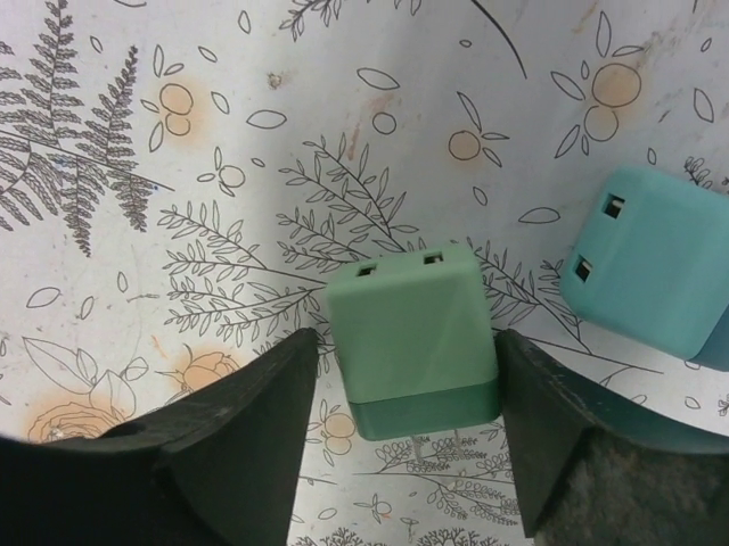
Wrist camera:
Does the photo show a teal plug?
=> yes
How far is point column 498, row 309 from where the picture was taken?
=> 14.6 cm
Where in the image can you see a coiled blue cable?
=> not in view
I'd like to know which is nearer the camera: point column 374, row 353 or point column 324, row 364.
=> point column 374, row 353
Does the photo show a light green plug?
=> yes
